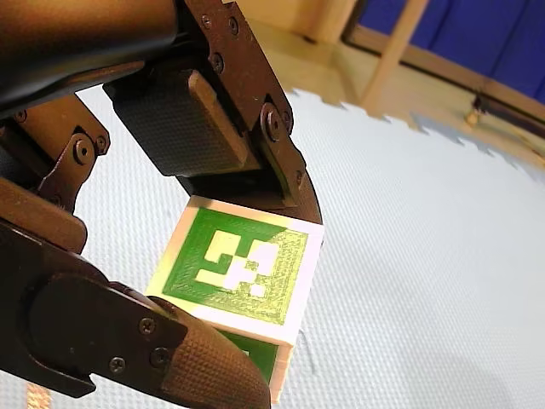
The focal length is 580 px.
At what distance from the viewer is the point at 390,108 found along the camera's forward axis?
2028 millimetres

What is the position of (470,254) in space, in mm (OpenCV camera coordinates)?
(194, 21, 455)

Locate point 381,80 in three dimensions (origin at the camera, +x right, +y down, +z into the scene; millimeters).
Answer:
(433, -464, 1702)

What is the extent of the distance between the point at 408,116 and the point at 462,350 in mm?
1804

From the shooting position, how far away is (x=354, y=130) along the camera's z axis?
0.548m

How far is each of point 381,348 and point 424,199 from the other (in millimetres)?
202

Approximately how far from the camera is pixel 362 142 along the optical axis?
535 millimetres

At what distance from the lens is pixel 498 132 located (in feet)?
7.484

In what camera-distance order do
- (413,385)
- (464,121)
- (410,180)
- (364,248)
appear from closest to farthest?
1. (413,385)
2. (364,248)
3. (410,180)
4. (464,121)

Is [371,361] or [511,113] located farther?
[511,113]

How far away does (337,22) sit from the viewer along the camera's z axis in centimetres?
220.6

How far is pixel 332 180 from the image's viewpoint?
0.461 metres

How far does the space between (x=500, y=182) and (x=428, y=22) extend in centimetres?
198.3

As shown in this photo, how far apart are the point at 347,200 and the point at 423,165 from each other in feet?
0.480

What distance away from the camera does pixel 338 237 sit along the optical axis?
0.408 meters

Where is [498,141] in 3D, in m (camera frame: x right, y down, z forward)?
(1.103, -0.381, 2.217)

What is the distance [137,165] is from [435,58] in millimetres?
2375

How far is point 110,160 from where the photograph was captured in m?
0.382

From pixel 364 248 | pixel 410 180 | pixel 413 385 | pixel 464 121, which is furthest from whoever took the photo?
pixel 464 121

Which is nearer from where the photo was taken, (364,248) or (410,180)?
(364,248)

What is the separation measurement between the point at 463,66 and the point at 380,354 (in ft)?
8.181

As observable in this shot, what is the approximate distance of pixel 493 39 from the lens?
7.713 feet

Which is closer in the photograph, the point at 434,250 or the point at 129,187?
the point at 129,187
